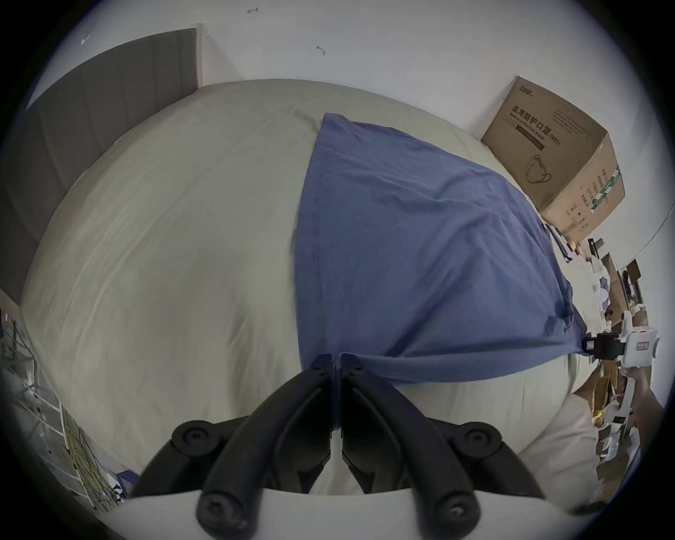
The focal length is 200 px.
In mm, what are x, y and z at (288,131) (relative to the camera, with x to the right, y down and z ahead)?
(-86, -242, 287)

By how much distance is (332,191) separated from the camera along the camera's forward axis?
225 mm

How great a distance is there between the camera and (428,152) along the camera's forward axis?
0.346 m

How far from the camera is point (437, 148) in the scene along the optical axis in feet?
1.236

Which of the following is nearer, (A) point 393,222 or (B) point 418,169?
(A) point 393,222

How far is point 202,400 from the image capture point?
0.341ft

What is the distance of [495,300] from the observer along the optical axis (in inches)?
7.59

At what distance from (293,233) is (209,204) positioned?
10.5 centimetres

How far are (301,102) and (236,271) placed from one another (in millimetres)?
504

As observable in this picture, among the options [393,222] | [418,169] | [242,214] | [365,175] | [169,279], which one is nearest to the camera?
[169,279]

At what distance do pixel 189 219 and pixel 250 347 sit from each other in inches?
5.89

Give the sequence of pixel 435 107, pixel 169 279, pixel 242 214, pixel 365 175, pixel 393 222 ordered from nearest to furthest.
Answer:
pixel 169 279 < pixel 242 214 < pixel 393 222 < pixel 365 175 < pixel 435 107

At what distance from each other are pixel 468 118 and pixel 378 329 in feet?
3.898

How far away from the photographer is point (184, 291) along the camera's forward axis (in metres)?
0.138

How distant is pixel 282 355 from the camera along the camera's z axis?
13.5 cm

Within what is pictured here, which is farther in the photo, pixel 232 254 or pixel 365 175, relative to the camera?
pixel 365 175

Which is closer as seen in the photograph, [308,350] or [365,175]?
[308,350]

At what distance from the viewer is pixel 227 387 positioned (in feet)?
0.375

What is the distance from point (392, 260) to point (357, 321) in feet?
0.243

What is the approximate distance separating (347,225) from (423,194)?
13.9cm

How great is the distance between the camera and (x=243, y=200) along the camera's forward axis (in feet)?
0.635

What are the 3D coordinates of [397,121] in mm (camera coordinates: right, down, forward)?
(166, -418, 442)

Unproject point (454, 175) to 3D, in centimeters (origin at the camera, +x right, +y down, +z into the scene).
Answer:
(22.7, -18.6, 31.8)
